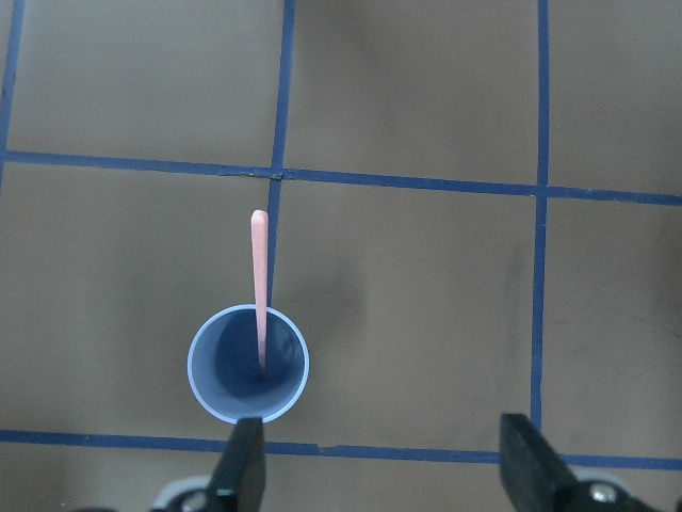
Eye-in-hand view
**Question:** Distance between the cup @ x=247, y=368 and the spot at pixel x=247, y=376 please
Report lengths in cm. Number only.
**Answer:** 0.6

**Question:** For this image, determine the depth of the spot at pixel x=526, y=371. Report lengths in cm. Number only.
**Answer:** 43.6

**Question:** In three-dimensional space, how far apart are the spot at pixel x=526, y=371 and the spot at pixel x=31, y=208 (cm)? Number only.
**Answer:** 45.8

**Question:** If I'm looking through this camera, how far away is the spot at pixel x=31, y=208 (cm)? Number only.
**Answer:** 42.9

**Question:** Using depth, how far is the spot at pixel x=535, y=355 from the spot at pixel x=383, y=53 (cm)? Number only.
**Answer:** 30.7

